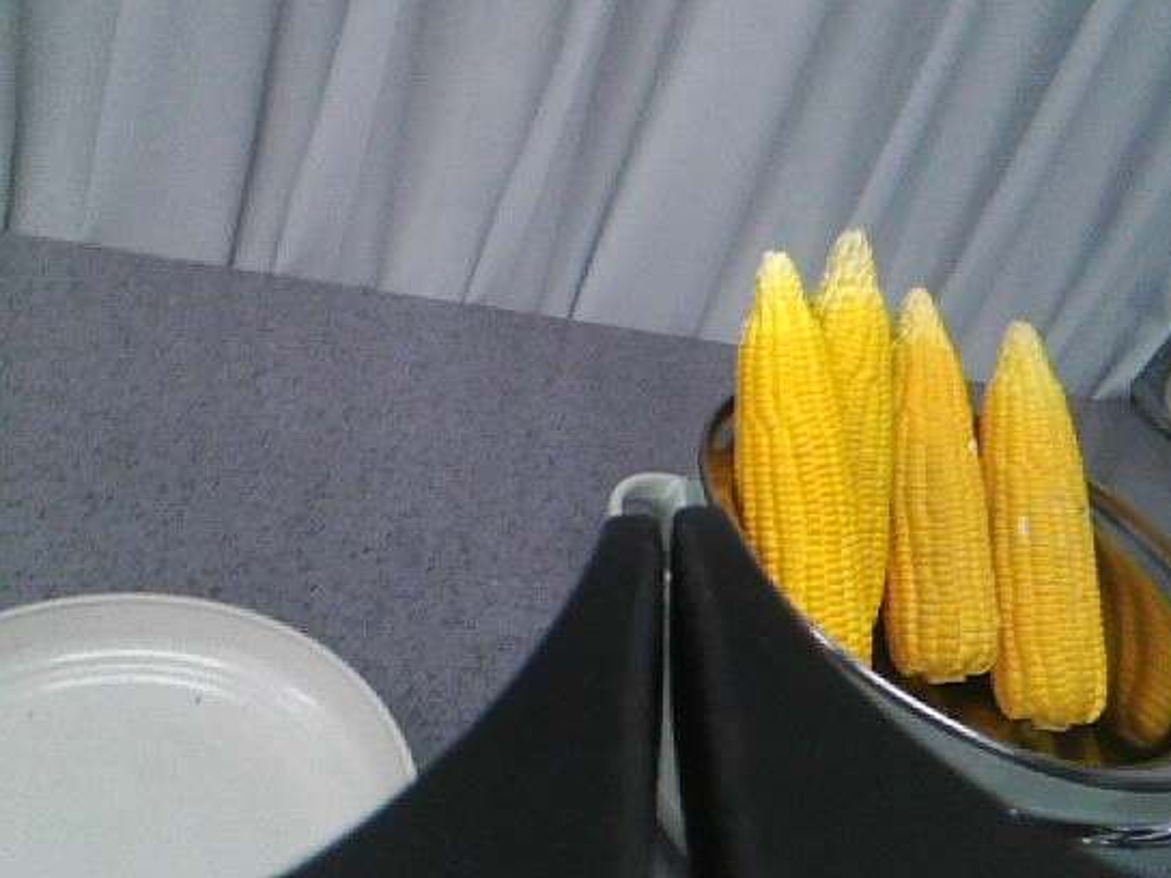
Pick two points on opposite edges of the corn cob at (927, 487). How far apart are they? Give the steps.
Real size ≈ 18.1 cm
Edge pixels: (908, 294), (947, 681)
Size in pixels = √((947 - 908)² + (681 - 294)²) = 389 px
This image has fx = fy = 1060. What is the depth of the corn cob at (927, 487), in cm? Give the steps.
Depth = focal length · real size / size in pixels = 1060 · 18.1 / 389 = 49.3 cm
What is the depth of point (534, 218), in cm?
75.4
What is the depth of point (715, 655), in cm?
8.6
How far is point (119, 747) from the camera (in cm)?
37.6
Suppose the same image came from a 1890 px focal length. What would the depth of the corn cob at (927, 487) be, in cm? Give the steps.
Depth = focal length · real size / size in pixels = 1890 · 18.1 / 389 = 87.9 cm
